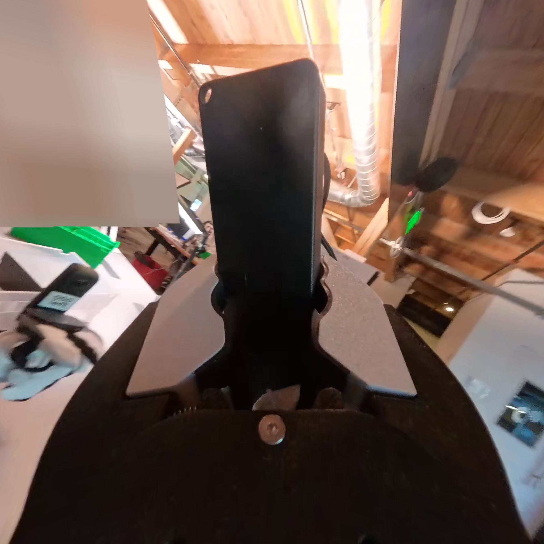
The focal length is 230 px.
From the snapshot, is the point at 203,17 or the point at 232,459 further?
the point at 203,17

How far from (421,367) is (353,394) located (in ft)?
0.073

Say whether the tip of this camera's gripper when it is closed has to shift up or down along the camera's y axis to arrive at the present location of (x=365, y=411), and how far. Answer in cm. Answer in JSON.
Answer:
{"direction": "down", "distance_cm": 4.7}

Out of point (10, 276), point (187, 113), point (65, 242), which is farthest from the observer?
point (187, 113)

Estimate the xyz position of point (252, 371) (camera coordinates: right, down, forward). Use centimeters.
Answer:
(-1.0, 5.1, 11.6)

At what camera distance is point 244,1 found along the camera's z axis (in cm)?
256.9

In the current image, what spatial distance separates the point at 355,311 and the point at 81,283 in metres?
0.427

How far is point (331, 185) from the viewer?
363.8 centimetres

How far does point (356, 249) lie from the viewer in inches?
115.55

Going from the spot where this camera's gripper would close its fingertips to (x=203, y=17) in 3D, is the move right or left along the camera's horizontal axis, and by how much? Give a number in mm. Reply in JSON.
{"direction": "left", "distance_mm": 952}

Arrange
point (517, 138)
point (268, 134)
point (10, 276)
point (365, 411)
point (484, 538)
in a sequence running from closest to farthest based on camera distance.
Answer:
point (484, 538) → point (365, 411) → point (268, 134) → point (10, 276) → point (517, 138)

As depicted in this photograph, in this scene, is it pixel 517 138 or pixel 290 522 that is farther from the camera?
pixel 517 138

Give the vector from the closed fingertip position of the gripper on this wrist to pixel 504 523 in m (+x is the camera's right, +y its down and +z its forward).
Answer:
(0.042, 0.053, -0.104)

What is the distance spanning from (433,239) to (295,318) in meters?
5.437

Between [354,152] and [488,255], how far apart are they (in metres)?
2.769

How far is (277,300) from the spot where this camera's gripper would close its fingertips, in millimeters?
45

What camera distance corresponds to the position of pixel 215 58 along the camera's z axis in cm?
333.1

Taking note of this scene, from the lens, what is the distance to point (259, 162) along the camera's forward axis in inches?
3.46

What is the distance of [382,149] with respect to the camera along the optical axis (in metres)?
3.063

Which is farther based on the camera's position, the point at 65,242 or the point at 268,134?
the point at 65,242

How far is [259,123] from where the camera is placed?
0.083 meters

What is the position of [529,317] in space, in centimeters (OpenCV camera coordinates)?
(395.1, 70.1, 349.5)

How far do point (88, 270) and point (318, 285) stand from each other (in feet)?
1.313

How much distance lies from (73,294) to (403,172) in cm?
259.1

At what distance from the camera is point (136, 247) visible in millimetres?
4312

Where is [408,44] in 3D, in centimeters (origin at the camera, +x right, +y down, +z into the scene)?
(69.5, -115.4, 115.7)

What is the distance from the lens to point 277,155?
8.6cm
